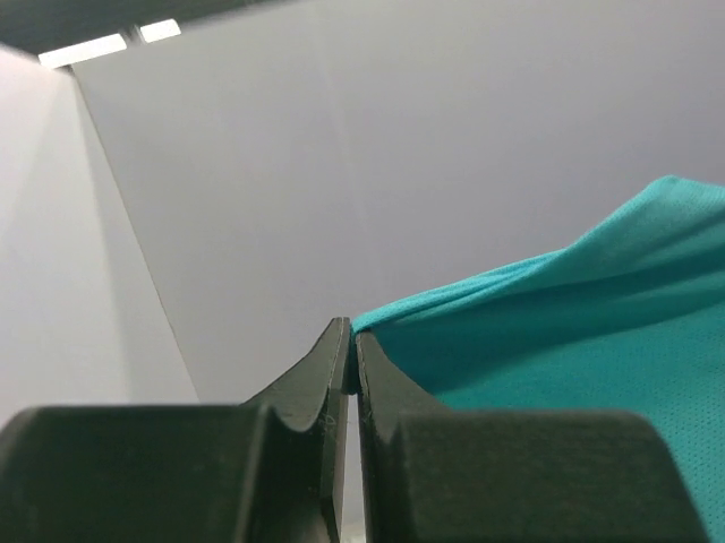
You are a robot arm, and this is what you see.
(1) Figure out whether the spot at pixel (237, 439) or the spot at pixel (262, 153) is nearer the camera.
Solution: I'd say the spot at pixel (237, 439).
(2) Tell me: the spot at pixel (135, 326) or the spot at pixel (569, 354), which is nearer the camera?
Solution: The spot at pixel (569, 354), I think.
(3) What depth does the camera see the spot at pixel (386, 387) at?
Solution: 8.7 cm from the camera.
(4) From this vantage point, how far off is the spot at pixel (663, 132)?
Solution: Close to 67.5 cm.
